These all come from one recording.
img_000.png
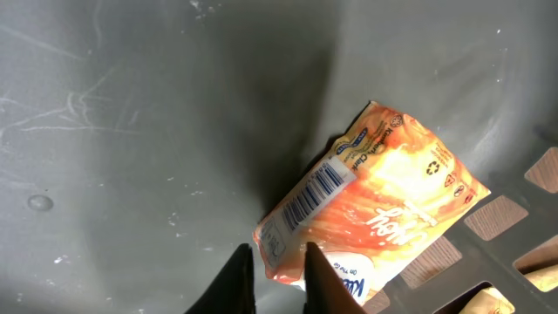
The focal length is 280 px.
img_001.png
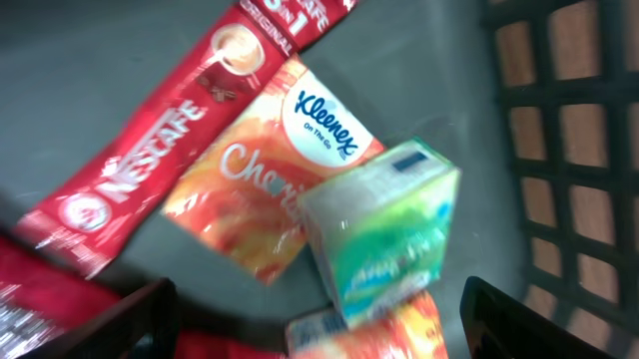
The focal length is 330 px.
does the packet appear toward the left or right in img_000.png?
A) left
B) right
B
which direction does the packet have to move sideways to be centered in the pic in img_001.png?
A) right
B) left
A
